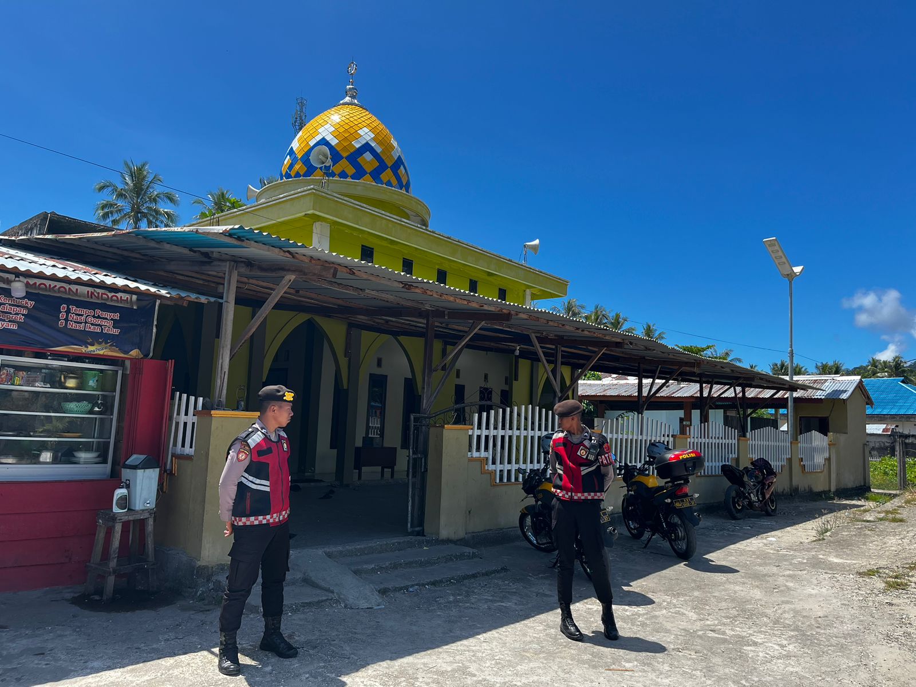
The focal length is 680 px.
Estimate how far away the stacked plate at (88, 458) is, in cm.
615.2
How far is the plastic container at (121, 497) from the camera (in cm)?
564.5
